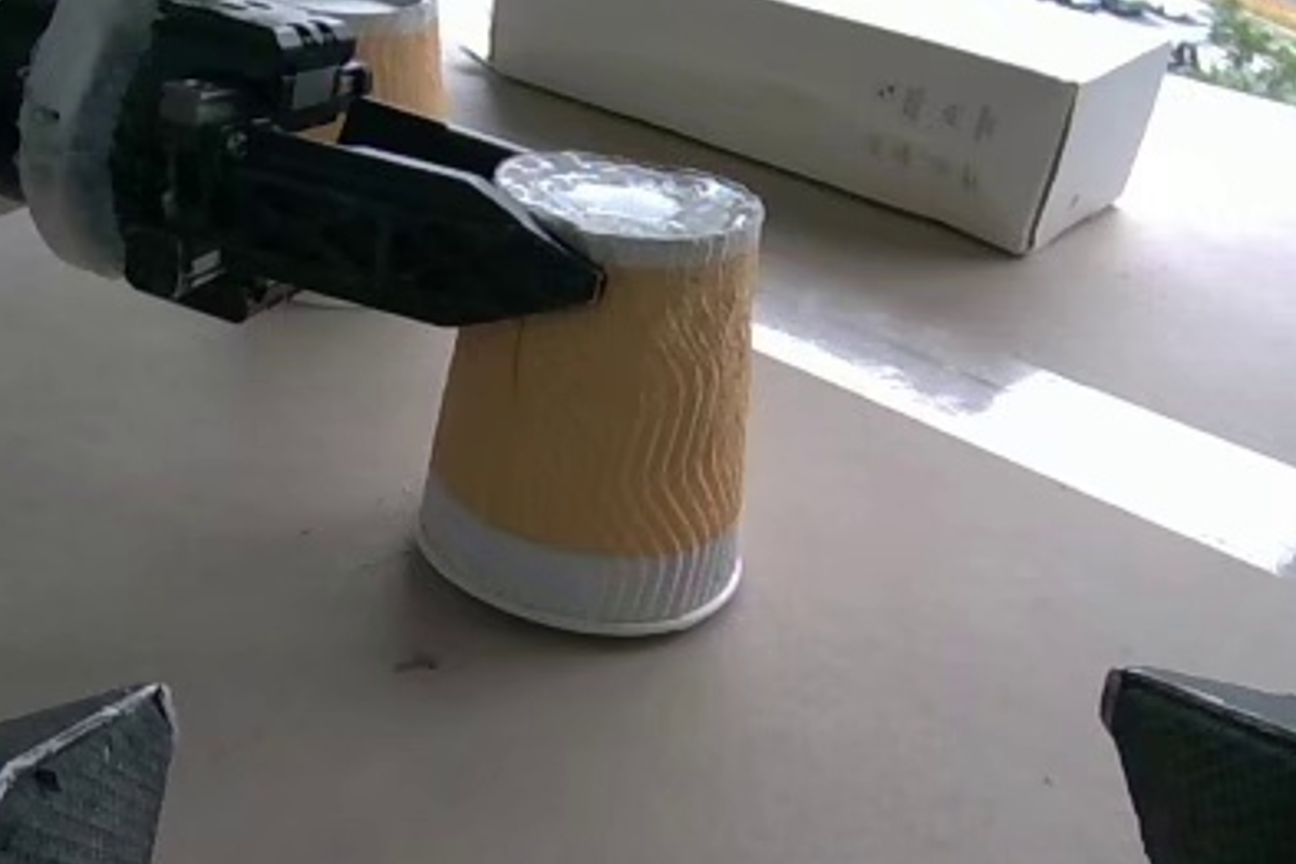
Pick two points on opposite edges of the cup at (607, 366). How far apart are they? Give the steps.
Physical size: about 10.0 cm
Edges: (566, 629), (640, 167)
Size in the image = sqrt((640 - 566)^2 + (629 - 167)^2) = 468 px
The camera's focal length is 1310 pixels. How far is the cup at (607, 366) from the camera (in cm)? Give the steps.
Depth = focal length * physical size / size in the image = 1310 * 10.0 / 468 = 28.0 cm
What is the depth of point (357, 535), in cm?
30.8
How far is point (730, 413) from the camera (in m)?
0.279
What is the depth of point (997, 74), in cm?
45.1
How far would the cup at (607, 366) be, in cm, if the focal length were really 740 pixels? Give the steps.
Depth = focal length * physical size / size in the image = 740 * 10.0 / 468 = 15.8 cm
